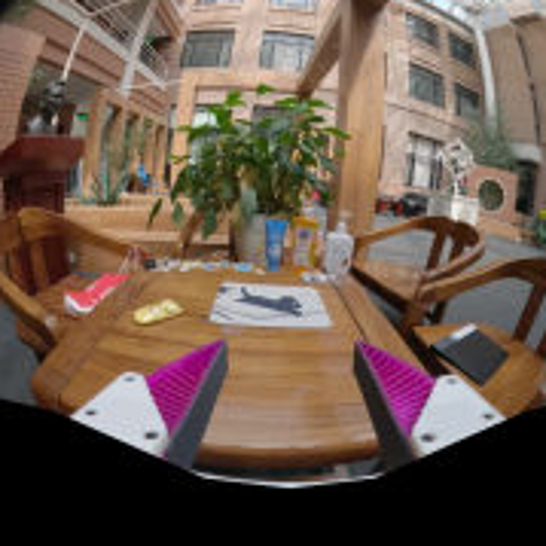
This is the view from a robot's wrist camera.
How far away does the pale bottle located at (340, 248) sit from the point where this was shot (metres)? 0.82
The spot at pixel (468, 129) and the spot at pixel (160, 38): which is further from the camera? spot at pixel (468, 129)
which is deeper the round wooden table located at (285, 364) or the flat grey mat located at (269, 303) flat grey mat
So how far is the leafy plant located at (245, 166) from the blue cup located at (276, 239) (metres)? 0.49
